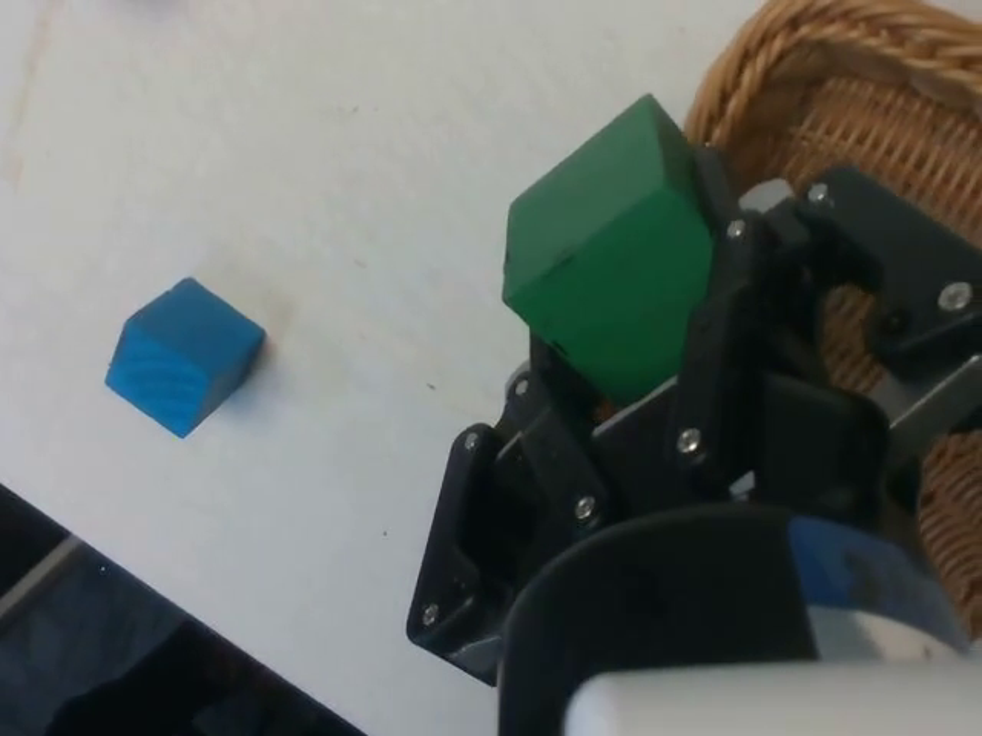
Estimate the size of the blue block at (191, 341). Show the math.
Real size ≈ 6.8 cm
Edges: (142, 410), (221, 300)
Size in the image = √((221 − 142)² + (410 − 300)²) = 135 px
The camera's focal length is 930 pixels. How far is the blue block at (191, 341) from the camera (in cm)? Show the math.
Distance from the camera = focal length × real size / size in the image = 930 × 6.8 / 135 = 46.8 cm
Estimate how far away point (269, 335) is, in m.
0.49
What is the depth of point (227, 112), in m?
0.43
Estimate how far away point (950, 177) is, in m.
0.33
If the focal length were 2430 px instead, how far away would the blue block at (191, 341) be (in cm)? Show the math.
Distance from the camera = focal length × real size / size in the image = 2430 × 6.8 / 135 = 122.4 cm
